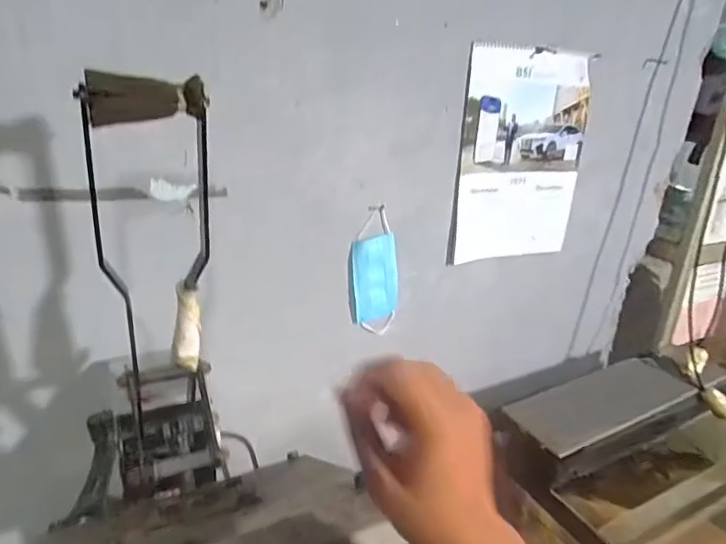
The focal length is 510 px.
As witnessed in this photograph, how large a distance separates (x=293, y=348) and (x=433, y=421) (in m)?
0.724

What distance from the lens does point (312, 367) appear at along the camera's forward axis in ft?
3.333

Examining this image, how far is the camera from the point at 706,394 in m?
1.136

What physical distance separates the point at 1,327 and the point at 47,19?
1.441 ft

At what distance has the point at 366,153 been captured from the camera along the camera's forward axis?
0.923m

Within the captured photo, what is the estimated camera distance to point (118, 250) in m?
0.767

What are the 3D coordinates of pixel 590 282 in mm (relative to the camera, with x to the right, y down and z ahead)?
(592, 28, 1325)

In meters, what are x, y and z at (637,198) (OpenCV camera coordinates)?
(0.686, -0.183, 1.269)

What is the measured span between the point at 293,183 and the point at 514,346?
0.804m

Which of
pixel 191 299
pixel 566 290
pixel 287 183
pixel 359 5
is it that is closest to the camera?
pixel 191 299

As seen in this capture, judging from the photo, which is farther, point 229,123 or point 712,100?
point 712,100

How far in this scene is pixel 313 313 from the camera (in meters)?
0.996

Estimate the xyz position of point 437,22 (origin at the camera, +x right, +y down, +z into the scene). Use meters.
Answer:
(0.130, -0.435, 0.887)

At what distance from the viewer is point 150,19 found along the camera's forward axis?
74.5cm

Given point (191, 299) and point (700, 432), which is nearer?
point (191, 299)

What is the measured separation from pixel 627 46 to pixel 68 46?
44.79 inches

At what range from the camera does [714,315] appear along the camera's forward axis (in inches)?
47.34

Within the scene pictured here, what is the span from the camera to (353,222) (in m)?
0.958

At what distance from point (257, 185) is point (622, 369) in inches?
38.29

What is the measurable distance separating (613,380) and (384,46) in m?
0.959

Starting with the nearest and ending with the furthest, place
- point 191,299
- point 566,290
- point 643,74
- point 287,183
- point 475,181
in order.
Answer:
point 191,299, point 287,183, point 475,181, point 643,74, point 566,290

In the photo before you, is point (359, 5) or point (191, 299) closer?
point (191, 299)

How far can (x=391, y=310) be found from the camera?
1012 mm
